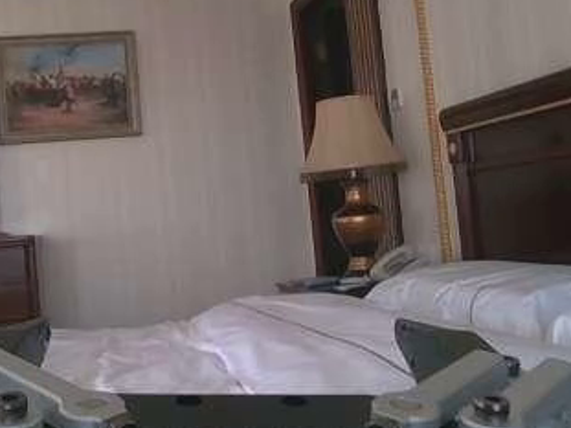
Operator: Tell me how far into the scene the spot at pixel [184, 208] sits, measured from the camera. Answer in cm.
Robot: It's roughly 395.6 cm from the lens.
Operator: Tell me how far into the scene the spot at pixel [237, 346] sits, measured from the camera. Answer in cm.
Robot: It's roughly 131.4 cm from the lens.
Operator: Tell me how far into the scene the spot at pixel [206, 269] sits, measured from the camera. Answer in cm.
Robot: It's roughly 398.1 cm from the lens.
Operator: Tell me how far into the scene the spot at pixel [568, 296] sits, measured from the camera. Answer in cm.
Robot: It's roughly 160.5 cm from the lens.
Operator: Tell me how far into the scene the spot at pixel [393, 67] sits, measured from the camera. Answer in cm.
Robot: It's roughly 296.6 cm from the lens.
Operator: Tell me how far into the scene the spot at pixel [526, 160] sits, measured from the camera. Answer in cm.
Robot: It's roughly 214.6 cm from the lens.
